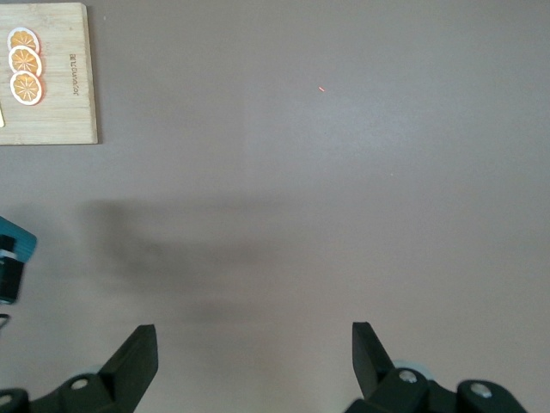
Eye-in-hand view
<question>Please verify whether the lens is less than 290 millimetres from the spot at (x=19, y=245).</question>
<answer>No.</answer>
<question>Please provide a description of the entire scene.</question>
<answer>A plain grey surface fills most of the view, with a pale wooden board bearing orange-slice pictures or pieces at the upper left. A blue and black object is partly visible at the left edge. Two dark gripper fingers extend into view from the bottom, with nothing between them.</answer>
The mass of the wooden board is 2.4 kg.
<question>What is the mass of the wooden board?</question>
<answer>2.4 kg</answer>
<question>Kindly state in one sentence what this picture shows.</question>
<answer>The picture shows two black gripper fingers over a mostly bare grey surface, with a light wooden board and a partly visible blue and black object towards the left.</answer>
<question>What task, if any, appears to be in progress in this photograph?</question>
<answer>No clear task; gripper is empty</answer>
